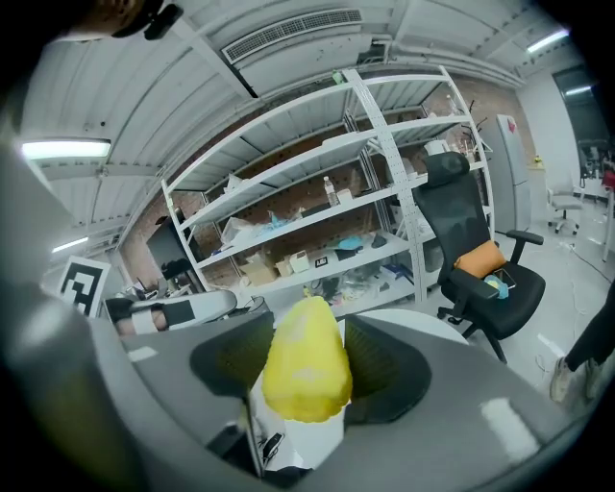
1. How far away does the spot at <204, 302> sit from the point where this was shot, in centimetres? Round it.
11 centimetres
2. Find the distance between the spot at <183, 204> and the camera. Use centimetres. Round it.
176 centimetres
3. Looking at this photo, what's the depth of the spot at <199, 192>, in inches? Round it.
65 inches
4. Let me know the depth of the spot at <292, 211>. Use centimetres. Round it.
161 centimetres
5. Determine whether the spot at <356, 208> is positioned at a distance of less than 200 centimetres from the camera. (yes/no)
yes
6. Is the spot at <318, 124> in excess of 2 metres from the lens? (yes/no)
no
